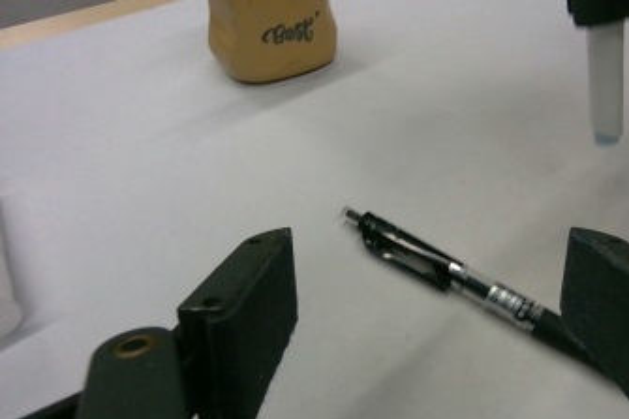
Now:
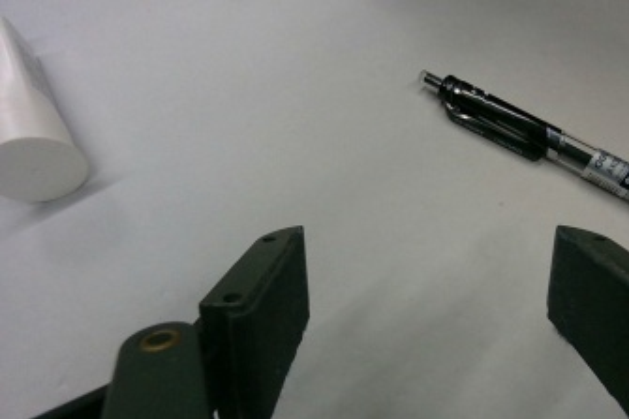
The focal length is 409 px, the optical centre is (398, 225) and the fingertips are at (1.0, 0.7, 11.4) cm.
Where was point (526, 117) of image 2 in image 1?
[433, 253]
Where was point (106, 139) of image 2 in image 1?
[48, 280]
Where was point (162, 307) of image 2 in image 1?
out of view
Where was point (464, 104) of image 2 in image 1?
[379, 239]
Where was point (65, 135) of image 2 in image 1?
[6, 287]
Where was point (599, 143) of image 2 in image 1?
[496, 277]
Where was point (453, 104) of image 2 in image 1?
[370, 238]
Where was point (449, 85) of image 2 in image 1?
[367, 221]
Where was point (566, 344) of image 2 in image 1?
out of view
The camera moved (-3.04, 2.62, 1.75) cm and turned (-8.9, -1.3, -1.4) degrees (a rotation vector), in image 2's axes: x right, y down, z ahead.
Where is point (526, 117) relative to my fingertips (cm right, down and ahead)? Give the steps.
Match in image 1: (433, 253)
Lens distortion: small
With the camera's turn undone = (433, 253) rotated by (8.9, 1.3, 1.4) degrees = (443, 190)
Shift in x = 443 − 526 = -83 px
Pixels from centre = 443 − 398 = 45 px
Depth = (focal length × move right − pixels from centre × move ahead) ÷ shift = (409 × (-3.04) − 45 × 1.75) ÷ (-83) = (-1243.36 − 78.75) ÷ (-83) = -1322.11 ÷ (-83) = 15.9 cm
Right of the camera = (x − centre x) × depth ÷ focal length = (526 − 398) × 15.9 ÷ 409 = 5.0 cm
Down from the camera = (y − centre y) × depth ÷ focal length = (117 − 225) × 15.9 ÷ 409 = -4.2 cm
Offset = (right, down, depth) − fingertips = (5.0, -4.2, 15.9) − (1.0, 0.7, 11.4) = (4.0, -4.9, 4.5) cm
Between the fingers? no
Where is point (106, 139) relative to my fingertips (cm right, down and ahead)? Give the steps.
Match in image 1: (48, 280)
Lens distortion: small
With the camera's turn undone = (48, 280) rotated by (8.9, 1.3, 1.4) degrees = (66, 207)
Shift in y = 207 − 139 = 68 px
Pixels from centre = 207 − 225 = -18 px
Depth = (focal length × move down − pixels from centre × move ahead) ÷ shift = (409 × 2.62 − (-18) × 1.75) ÷ 68 = (1071.58 − (-31.5)) ÷ 68 = 1103.08 ÷ 68 = 16.2 cm
Right of the camera = (x − centre x) × depth ÷ focal length = (106 − 398) × 16.2 ÷ 409 = -11.6 cm
Down from the camera = (y − centre y) × depth ÷ focal length = (139 − 225) × 16.2 ÷ 409 = -3.4 cm
Offset = (right, down, depth) − fingertips = (-11.6, -3.4, 16.2) − (1.0, 0.7, 11.4) = (-12.6, -4.1, 4.8) cm
Between the fingers? no
